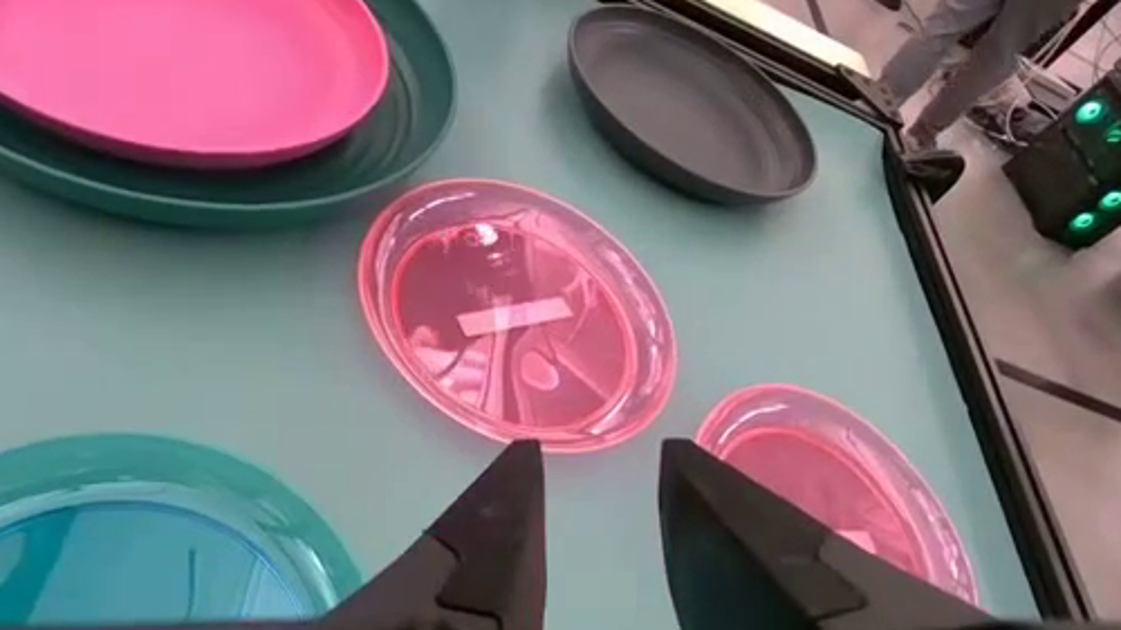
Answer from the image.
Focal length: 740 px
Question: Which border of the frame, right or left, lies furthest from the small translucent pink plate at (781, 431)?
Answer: left

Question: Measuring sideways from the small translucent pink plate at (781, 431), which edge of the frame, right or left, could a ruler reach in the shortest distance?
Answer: right

